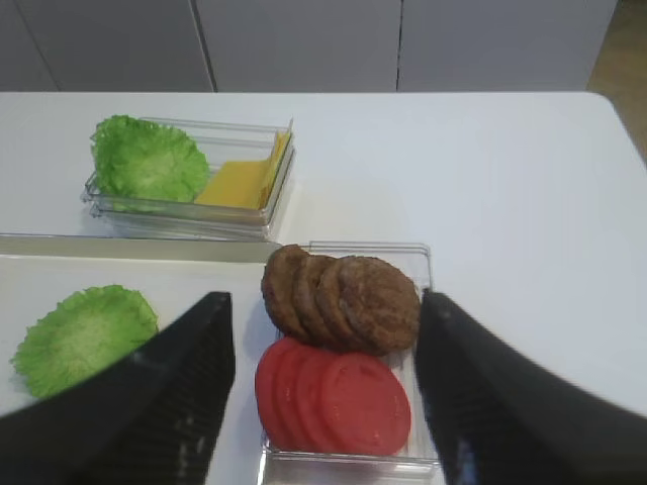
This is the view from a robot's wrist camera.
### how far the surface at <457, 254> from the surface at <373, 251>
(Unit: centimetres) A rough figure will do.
Approximately 9cm

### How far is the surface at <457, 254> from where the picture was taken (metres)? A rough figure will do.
Approximately 0.52m

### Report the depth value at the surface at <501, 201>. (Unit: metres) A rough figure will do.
Approximately 0.57m

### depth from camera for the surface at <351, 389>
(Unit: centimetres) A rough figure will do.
Approximately 38cm

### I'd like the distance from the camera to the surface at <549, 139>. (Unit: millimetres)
Approximately 644mm

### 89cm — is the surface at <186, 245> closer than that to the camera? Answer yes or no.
Yes

